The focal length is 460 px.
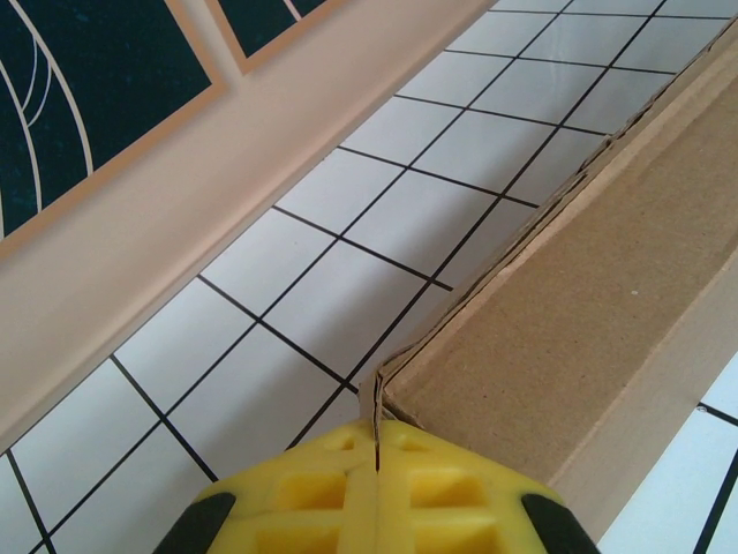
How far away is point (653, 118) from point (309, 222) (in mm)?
317

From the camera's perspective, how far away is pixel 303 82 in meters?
0.476

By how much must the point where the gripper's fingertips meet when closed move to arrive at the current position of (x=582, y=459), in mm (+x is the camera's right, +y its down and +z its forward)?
(48, 7, 10)

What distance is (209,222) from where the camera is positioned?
0.454 m

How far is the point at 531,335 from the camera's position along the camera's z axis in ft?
0.374

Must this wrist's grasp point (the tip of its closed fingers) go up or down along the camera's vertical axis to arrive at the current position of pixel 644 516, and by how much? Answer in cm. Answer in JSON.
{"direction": "down", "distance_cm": 7.9}

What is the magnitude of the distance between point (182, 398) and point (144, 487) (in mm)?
63

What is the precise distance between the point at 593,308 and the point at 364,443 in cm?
7.0

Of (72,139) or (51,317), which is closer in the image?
(72,139)

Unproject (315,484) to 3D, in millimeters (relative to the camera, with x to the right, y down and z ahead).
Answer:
(-8, 33, 72)

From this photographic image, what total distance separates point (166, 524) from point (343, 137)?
0.389 metres

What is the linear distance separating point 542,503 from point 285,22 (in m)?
0.480

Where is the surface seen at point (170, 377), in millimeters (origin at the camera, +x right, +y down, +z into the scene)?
(-155, 77, 357)

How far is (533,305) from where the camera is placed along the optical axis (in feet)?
0.387

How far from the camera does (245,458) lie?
296 mm

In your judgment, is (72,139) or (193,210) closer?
(72,139)

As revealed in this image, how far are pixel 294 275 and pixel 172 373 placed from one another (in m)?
0.124

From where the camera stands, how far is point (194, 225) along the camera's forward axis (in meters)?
0.444

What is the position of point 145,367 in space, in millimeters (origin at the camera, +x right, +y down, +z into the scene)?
(-181, 72, 371)

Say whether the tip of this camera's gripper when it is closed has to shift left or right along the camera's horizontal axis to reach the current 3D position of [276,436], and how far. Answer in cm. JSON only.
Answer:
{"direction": "left", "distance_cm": 6.1}

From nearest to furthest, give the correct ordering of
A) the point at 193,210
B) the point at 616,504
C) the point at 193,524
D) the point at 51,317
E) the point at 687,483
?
the point at 193,524 → the point at 616,504 → the point at 687,483 → the point at 51,317 → the point at 193,210

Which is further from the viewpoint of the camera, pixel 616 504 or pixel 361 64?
pixel 361 64

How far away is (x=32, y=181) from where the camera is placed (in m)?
0.340

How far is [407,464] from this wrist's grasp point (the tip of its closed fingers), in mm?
22

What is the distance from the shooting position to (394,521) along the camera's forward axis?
2.31 inches

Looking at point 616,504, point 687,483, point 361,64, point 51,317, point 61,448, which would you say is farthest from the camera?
point 361,64

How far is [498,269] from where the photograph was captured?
4.92 inches
